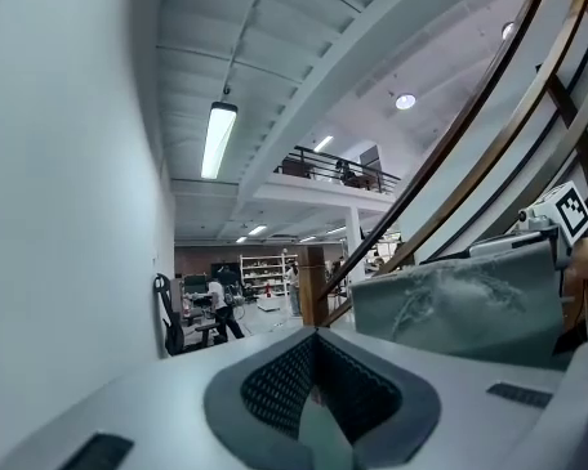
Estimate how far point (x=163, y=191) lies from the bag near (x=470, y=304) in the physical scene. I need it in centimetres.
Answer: 288 centimetres
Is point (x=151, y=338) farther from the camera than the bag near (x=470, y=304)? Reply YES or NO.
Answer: YES
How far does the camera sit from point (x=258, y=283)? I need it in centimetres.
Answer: 636 centimetres
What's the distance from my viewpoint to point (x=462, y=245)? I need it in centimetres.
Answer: 153 centimetres
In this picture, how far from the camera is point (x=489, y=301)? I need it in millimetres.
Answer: 154 millimetres
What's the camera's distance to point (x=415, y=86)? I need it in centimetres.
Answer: 409 centimetres
